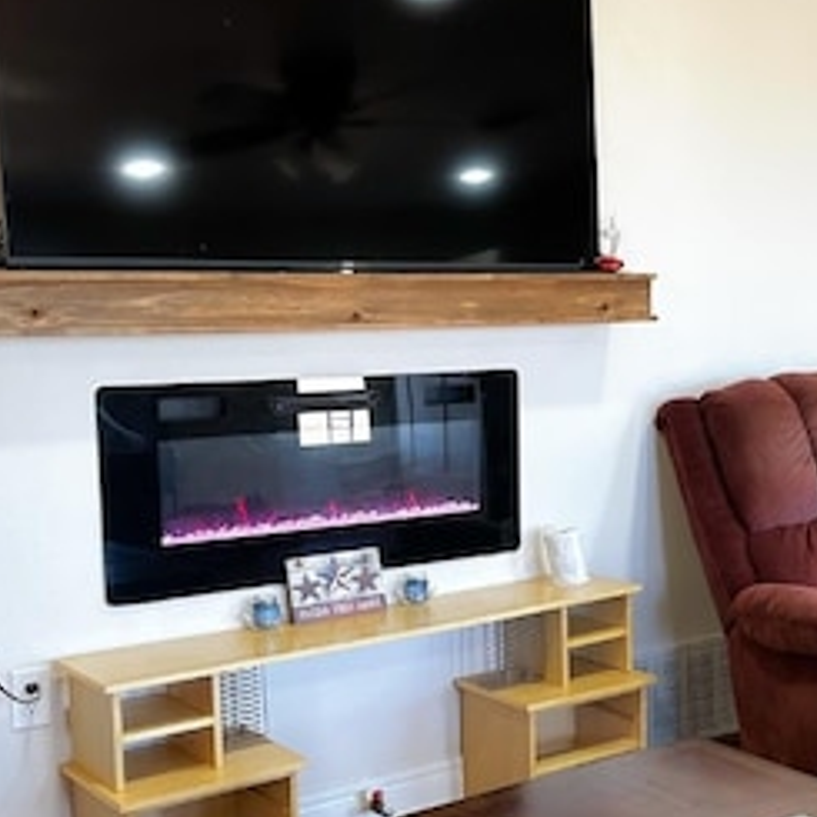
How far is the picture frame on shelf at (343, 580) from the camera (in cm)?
322.7
